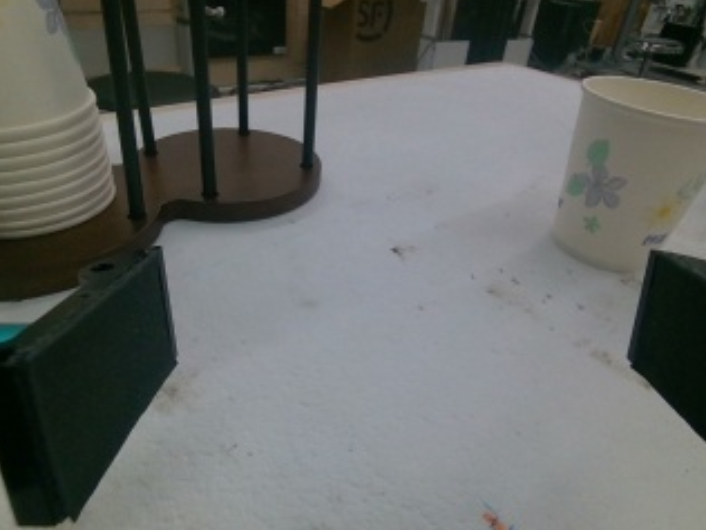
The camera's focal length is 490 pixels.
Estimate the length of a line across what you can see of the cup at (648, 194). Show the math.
True size ≈ 9.7 cm
Edges: (634, 268), (671, 84)
Apparent size = √((671 − 634)² + (268 − 84)²) = 188 px
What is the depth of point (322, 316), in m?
0.19
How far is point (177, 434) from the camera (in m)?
0.14
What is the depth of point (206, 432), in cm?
14.5
